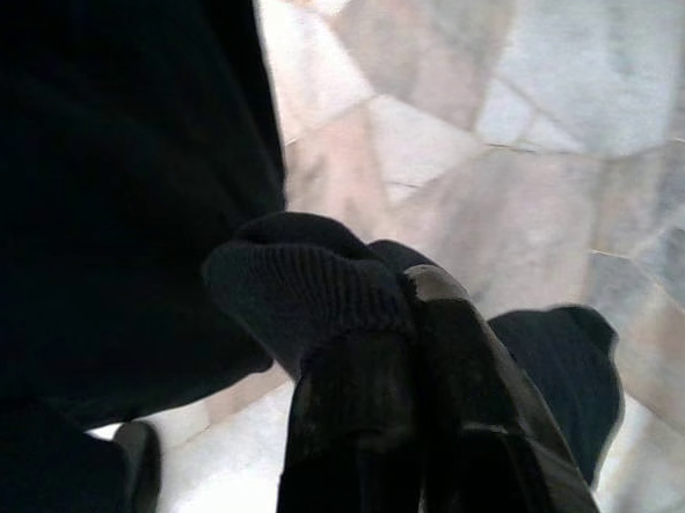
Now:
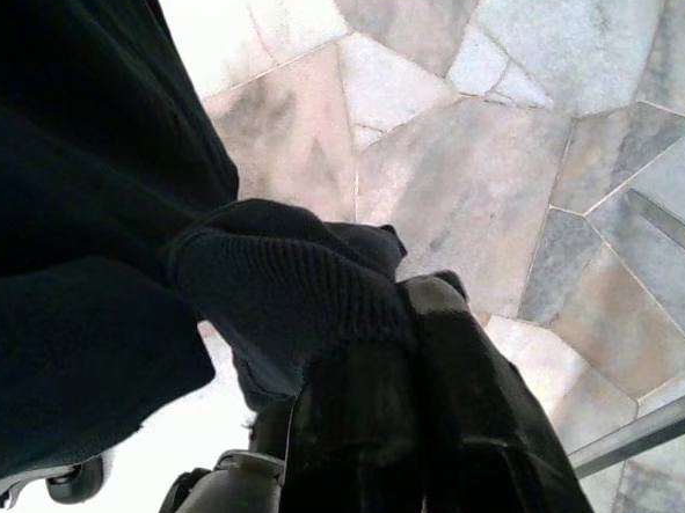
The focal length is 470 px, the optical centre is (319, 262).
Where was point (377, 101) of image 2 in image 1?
[407, 158]
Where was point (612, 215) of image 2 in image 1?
[659, 256]
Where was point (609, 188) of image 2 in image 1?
[652, 228]
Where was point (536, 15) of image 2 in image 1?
[557, 65]
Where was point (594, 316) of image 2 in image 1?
[652, 363]
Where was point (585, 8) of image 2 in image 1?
[606, 54]
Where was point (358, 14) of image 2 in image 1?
[383, 77]
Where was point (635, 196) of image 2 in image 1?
[682, 235]
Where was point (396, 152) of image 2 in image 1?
[430, 206]
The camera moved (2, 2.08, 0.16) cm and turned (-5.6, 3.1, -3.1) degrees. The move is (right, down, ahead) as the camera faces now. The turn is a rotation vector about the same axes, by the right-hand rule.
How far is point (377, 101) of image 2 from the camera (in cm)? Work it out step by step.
Match in image 1: (407, 158)
Lens distortion: small
With the camera's turn undone = (407, 158) rotated by (5.6, -3.1, 3.1) degrees = (390, 114)
Disparity in x = 390 - 377 = 13 px
Pixels from centre = 390 - 319 = 71 px
Depth = (focal length * move right - pixels from centre * move ahead) / disparity = (470 * 2 - 71 * 0.16) / 13 = (940 - 11.36) / 13 = 928.64 / 13 = 71.4 cm
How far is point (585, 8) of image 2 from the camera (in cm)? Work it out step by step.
Match in image 1: (606, 54)
Lens distortion: small
With the camera's turn undone = (606, 54) rotated by (5.6, -3.1, 3.1) degrees = (597, 20)
Disparity in x = 597 - 585 = 12 px
Pixels from centre = 597 - 319 = 278 px
Depth = (focal length * move right - pixels from centre * move ahead) / disparity = (470 * 2 - 278 * 0.16) / 12 = (940 - 44.48) / 12 = 895.52 / 12 = 74.6 cm
